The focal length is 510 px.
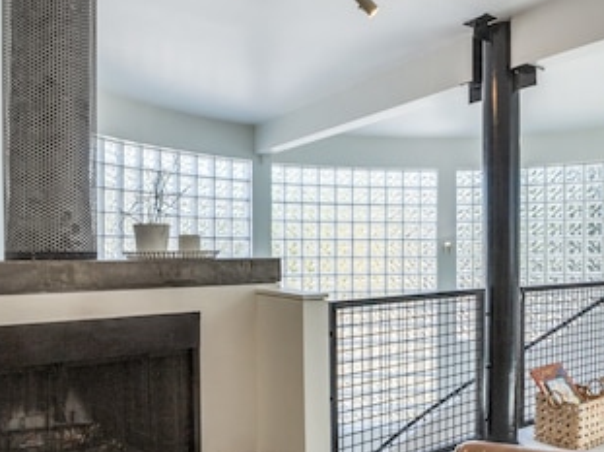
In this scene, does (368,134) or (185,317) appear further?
(368,134)

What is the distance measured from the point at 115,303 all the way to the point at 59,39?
1.17m

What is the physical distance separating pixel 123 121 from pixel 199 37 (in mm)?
1572

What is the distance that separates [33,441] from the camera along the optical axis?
7.22 ft

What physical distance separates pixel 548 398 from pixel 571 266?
328 cm

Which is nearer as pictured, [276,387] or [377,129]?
[276,387]

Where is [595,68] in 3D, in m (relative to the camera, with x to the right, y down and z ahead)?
(2.13, -1.13, 3.61)

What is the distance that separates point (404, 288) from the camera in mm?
6412

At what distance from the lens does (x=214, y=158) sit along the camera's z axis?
5.33 metres

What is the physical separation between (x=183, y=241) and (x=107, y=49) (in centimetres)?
165

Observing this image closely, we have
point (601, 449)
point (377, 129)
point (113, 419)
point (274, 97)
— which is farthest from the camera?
point (377, 129)

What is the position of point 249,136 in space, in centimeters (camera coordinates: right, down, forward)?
(-51, -91, 551)

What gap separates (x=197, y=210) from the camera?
205 inches

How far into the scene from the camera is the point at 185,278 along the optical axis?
2458mm

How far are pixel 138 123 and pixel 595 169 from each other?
189 inches

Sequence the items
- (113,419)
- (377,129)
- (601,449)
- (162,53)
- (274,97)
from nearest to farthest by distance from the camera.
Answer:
(113,419), (601,449), (162,53), (274,97), (377,129)

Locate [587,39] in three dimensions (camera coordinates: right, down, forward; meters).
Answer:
(1.46, -0.94, 2.56)

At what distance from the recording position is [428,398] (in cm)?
403

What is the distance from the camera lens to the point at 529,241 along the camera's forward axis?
19.9 feet

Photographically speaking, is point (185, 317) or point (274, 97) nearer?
point (185, 317)

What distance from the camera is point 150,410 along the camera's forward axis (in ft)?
7.88

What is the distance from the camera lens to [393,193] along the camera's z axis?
6376 millimetres

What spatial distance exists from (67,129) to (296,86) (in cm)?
218
